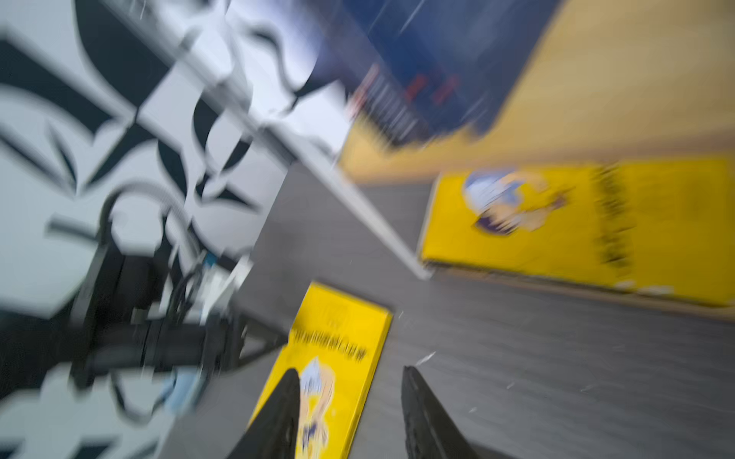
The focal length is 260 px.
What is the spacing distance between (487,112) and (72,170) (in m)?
0.59

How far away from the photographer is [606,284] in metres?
0.20

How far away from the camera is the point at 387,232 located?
0.25 meters

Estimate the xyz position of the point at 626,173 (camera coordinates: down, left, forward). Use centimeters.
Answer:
(-4.7, -23.5, 22.0)

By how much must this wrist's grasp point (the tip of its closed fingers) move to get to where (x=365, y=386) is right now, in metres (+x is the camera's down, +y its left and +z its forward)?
(0.122, -0.017, 0.213)

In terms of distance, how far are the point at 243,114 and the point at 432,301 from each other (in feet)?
1.87

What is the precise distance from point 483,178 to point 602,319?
0.16 meters

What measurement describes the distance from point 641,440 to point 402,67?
0.30m

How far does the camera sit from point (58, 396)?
41.2cm

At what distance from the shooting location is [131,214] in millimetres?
473

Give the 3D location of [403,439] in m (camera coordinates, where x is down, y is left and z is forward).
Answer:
(0.205, -0.055, 0.272)

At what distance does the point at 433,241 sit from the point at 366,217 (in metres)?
0.10

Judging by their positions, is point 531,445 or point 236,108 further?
point 236,108

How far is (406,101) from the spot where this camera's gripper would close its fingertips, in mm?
125

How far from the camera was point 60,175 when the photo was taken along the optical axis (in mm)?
401

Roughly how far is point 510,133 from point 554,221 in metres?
0.15

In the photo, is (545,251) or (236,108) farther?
(236,108)

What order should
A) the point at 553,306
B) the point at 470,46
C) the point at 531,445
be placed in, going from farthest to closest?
the point at 553,306
the point at 531,445
the point at 470,46

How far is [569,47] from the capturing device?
135 mm

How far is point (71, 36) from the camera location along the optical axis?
0.40 metres

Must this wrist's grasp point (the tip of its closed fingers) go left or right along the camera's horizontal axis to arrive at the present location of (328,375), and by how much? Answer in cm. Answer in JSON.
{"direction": "left", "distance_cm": 2.9}

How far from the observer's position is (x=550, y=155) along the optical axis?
12.0 cm

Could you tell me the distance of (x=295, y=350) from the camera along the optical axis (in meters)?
0.37

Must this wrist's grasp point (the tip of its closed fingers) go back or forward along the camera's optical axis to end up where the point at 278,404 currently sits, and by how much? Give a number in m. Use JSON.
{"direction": "back", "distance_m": 0.020}

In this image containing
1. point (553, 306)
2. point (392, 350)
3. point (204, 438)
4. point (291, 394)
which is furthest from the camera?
point (204, 438)

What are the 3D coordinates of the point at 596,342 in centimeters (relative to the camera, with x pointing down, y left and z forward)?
(9.2, -22.0, 23.1)
